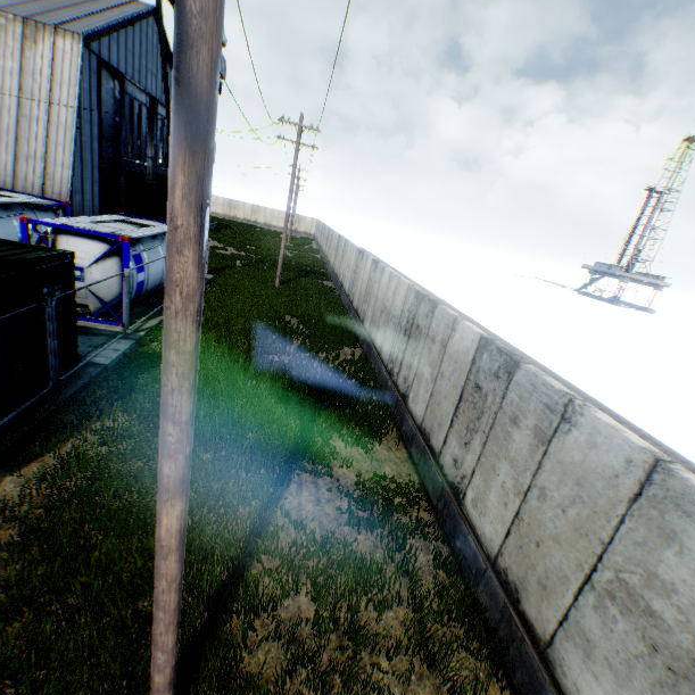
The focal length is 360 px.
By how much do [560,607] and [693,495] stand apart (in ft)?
7.14

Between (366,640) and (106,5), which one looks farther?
(106,5)

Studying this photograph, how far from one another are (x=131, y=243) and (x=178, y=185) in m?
13.2

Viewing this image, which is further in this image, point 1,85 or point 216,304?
point 1,85

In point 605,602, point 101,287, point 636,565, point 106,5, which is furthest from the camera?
point 106,5

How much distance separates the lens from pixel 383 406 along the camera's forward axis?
1065 cm

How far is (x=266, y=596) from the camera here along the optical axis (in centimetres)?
501

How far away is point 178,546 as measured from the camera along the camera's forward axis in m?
2.80

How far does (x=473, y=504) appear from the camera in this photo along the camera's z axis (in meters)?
6.25

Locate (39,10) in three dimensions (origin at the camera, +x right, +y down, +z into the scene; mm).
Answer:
(-18412, -20131, 22421)

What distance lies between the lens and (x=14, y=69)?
21.2 m

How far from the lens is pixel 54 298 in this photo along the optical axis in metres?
8.02

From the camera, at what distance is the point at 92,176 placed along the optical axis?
82.5ft

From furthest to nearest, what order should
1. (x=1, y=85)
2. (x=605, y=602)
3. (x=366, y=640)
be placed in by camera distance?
(x=1, y=85), (x=366, y=640), (x=605, y=602)

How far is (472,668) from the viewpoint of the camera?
491 cm

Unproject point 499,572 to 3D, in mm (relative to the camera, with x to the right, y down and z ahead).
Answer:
(2278, 3359, 5336)

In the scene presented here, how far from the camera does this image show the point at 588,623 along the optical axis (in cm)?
386

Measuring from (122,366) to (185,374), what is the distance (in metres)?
9.51

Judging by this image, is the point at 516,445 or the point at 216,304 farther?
the point at 216,304

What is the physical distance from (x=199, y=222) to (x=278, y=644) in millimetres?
5307

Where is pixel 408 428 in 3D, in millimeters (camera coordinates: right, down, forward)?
(1625, 2126, 9504)

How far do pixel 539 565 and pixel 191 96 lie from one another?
5915mm

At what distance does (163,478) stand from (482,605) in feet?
17.9
